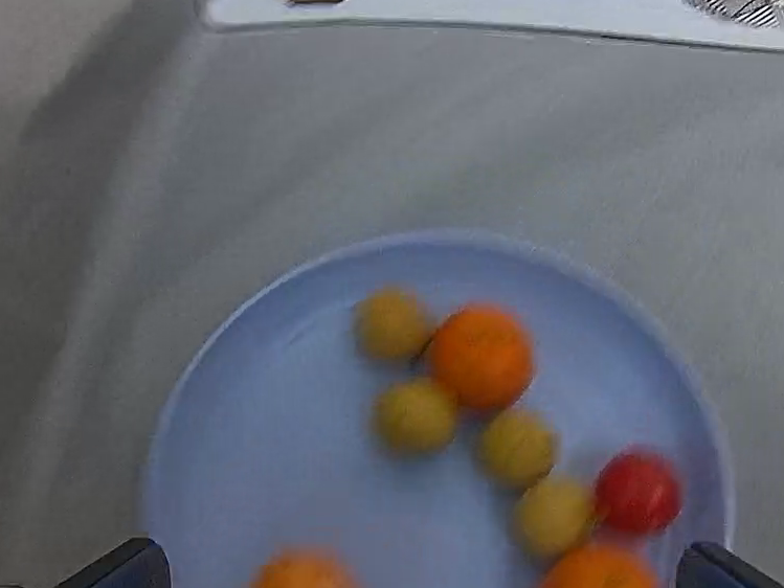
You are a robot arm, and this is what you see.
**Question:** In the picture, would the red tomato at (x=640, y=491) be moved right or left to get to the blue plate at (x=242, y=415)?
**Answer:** left

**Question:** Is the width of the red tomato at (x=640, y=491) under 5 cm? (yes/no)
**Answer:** Yes

